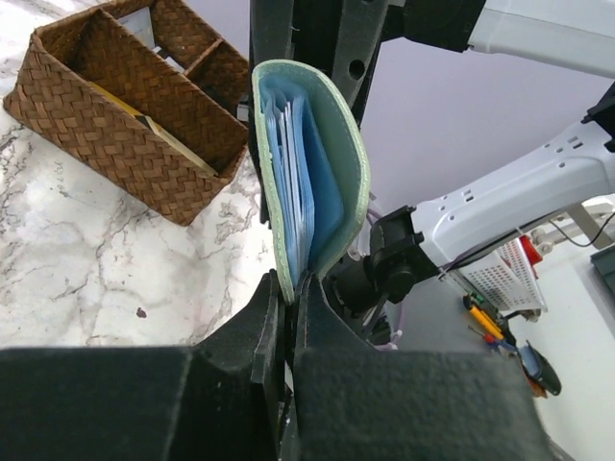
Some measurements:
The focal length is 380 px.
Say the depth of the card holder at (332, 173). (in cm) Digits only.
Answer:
14.0
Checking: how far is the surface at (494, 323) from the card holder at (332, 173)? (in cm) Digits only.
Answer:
83.2
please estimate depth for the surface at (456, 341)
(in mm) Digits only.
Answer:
701
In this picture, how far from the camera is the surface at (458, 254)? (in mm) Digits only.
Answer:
412
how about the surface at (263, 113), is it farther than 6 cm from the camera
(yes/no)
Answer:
yes
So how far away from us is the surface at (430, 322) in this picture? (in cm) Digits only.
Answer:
67.0
